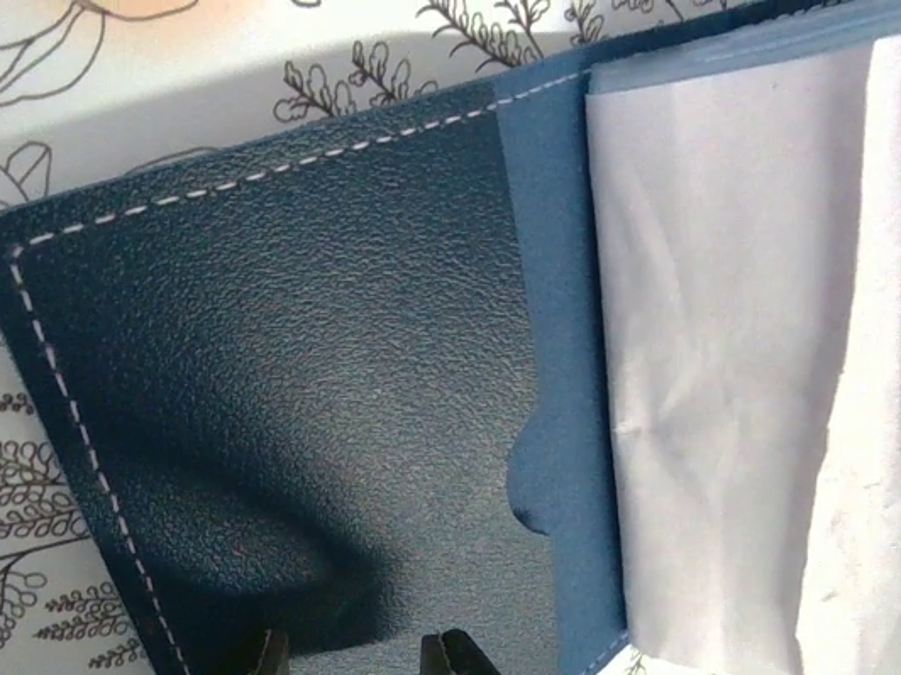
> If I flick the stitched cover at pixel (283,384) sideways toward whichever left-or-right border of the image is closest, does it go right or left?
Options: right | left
left
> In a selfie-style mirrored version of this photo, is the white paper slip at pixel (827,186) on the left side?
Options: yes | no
yes
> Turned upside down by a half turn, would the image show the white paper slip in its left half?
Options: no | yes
yes
